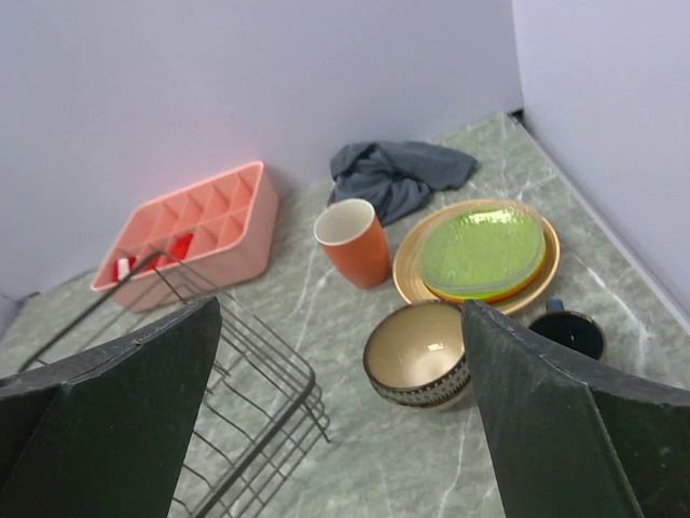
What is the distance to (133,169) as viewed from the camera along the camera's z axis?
0.808 m

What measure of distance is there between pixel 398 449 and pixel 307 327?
0.214m

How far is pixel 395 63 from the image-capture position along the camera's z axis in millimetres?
699

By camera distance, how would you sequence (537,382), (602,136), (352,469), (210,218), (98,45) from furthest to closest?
(210,218), (98,45), (602,136), (352,469), (537,382)

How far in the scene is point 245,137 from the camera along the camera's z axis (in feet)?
2.544

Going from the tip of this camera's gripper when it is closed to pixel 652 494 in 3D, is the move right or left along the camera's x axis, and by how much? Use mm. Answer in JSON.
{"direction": "right", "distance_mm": 47}

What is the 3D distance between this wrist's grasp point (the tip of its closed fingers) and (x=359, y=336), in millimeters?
399

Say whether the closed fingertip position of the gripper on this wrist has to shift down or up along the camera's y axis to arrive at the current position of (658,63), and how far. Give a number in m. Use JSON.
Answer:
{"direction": "up", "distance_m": 0.184}

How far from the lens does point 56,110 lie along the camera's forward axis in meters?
0.720

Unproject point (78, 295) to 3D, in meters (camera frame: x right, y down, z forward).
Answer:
(-0.584, 0.081, 0.890)

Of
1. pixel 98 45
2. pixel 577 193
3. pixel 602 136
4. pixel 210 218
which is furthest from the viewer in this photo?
pixel 210 218

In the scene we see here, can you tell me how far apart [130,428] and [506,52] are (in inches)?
30.53

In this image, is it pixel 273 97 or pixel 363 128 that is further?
pixel 363 128

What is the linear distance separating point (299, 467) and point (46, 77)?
71.8cm

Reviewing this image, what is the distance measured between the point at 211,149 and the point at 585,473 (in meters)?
0.815

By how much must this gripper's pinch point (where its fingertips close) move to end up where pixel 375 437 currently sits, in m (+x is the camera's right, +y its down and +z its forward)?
(0.028, 0.170, 0.291)

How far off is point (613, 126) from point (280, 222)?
0.535 m

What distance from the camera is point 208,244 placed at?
0.753 m

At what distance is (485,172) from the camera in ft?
2.187

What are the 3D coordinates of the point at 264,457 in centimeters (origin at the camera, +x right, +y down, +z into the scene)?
(-10.0, 22.4, 47.3)

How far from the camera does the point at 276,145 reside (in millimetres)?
789

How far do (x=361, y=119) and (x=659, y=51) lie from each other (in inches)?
19.03

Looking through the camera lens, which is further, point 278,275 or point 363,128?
point 363,128

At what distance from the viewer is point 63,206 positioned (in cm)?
85.0

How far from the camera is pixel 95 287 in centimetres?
71.2

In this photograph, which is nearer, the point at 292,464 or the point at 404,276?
the point at 292,464

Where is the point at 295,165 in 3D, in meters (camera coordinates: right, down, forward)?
(-0.112, -0.176, 0.820)
